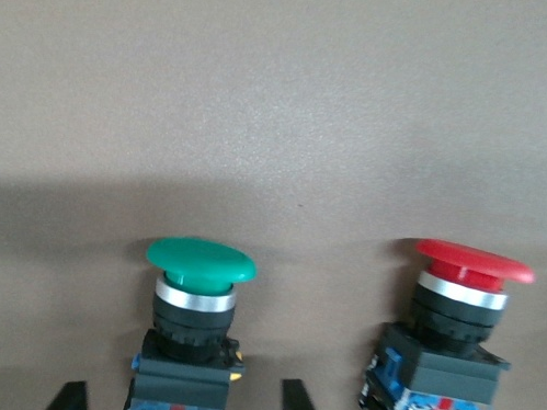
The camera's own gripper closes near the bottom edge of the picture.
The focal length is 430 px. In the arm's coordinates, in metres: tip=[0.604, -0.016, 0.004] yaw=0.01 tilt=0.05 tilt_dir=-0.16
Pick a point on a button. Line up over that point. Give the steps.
Button: at (193, 339)
Going straight down, the gripper lands at: (183, 395)
Offset right in the image ≈ 0.004 m
Offset up in the image ≈ 0.028 m
Image right, in the arm's axes = (cos(yaw), sin(yaw)) = (cos(0.01), sin(0.01)) = (1.000, 0.010)
Image up, in the arm's axes = (-sin(yaw), cos(yaw)) = (-0.010, 1.000)
Move = offset right × image right + offset up × image up = 0.004 × (1.000, 0.010) + 0.028 × (-0.010, 1.000) = (0.004, 0.028) m
New position = tip + move = (0.604, -0.016) + (0.004, 0.028) = (0.608, 0.012) m
Length of the move = √(0.004² + 0.028²) = 0.028 m
Lined up to begin with (within 0.02 m)? 0.028 ≥ 0.02, so no
